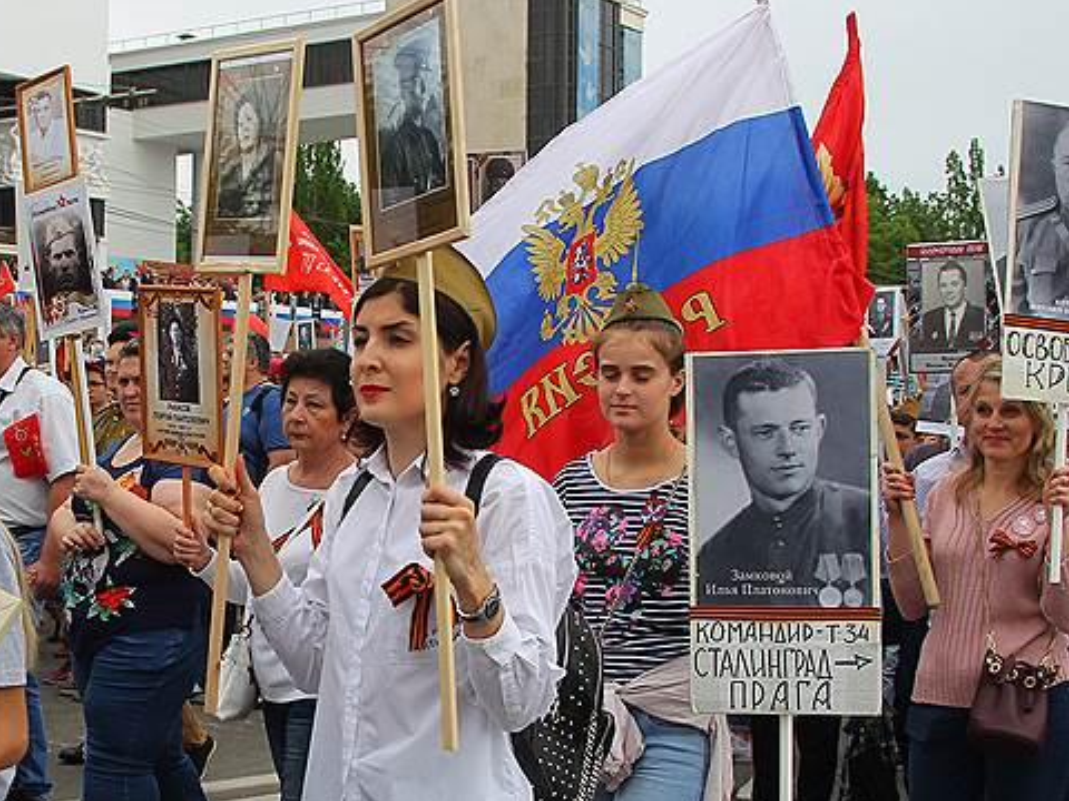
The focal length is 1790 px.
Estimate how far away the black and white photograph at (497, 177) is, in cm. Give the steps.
Edges: (481, 154), (481, 206)
True size: about 27.9 cm
Size in the image = 206 - 154 = 52 px
Depth = focal length * true size / size in the image = 1790 * 27.9 / 52 = 960.4 cm
